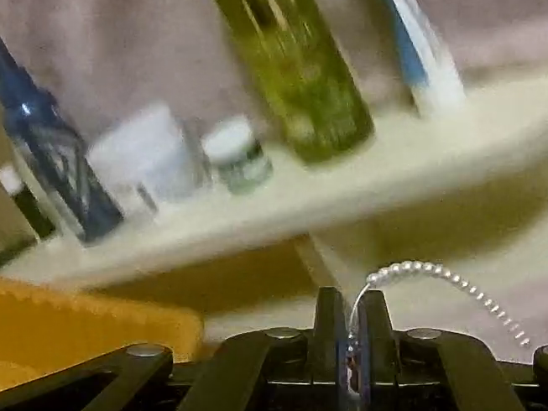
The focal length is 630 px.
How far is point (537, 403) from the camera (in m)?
0.08
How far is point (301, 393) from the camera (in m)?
0.09
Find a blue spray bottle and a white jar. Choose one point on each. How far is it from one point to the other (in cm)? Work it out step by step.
Blue spray bottle: pixel (53, 148), depth ≈ 38.9 cm
White jar: pixel (146, 152), depth ≈ 37.0 cm
Offset in the image plane ≈ 7.4 cm
Depth offset = 38.9 − 37.0 = 1.9 cm
Total distance = √(offset in the image plane² + depth offset²) = √(7.4² + 1.9²) = 7.6 cm
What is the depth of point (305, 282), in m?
0.45
